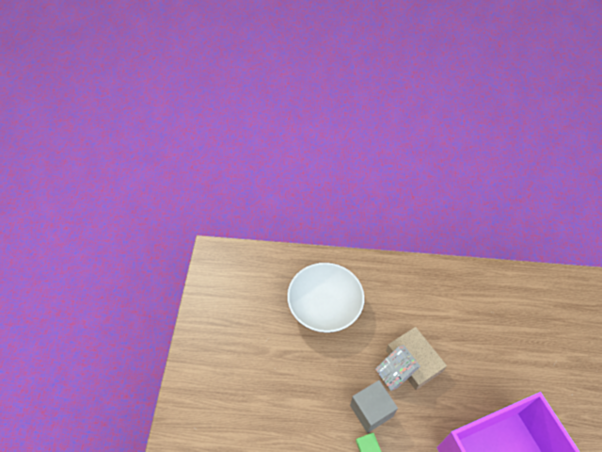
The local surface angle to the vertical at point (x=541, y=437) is 0 deg.
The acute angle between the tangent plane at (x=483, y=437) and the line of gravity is 90 deg.
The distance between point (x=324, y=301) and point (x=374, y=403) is 259 mm.
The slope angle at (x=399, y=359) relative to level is 49 deg.
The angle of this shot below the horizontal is 56 deg.
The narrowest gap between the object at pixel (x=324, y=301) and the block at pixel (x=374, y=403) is 126 mm.
